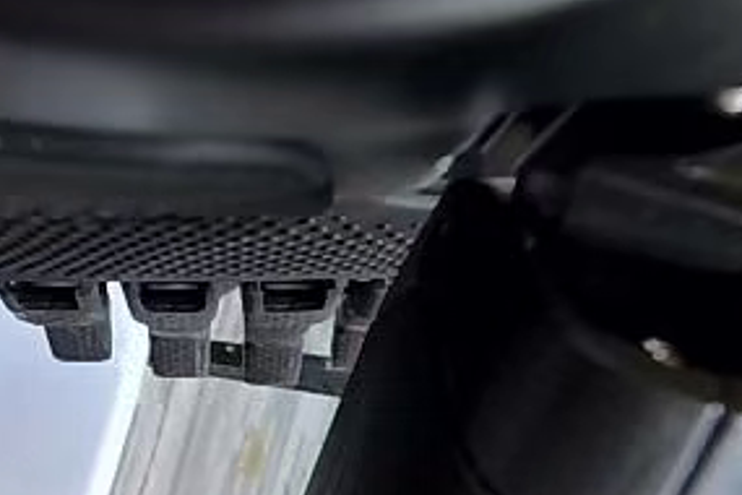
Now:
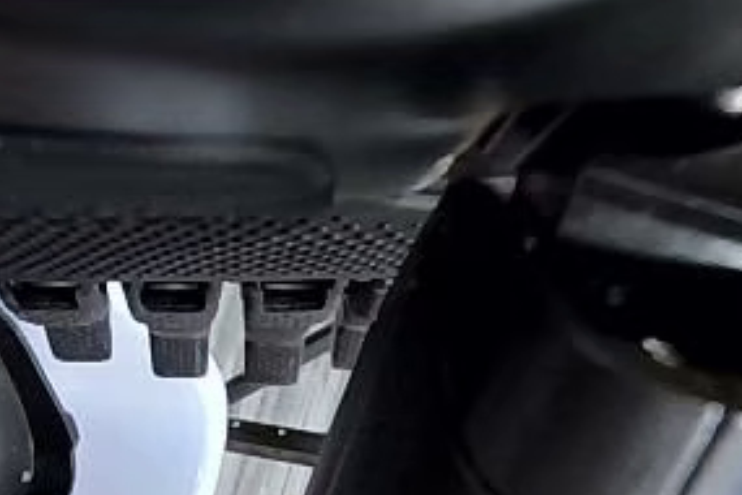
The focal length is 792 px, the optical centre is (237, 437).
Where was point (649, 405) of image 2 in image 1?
on the gripper
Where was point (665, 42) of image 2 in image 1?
on the gripper
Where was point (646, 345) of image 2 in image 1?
on the gripper
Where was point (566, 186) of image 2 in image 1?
on the gripper
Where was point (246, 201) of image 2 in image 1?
on the gripper
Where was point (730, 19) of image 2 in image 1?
on the gripper
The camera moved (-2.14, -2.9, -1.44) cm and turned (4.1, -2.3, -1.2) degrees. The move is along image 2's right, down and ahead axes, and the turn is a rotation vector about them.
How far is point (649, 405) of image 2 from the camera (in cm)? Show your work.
Same point in image 1: it moves with the camera, so can't triangulate
Estimated depth ≈ 5.2 cm
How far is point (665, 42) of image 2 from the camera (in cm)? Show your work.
Same point in image 1: it moves with the camera, so can't triangulate
Estimated depth ≈ 4.5 cm
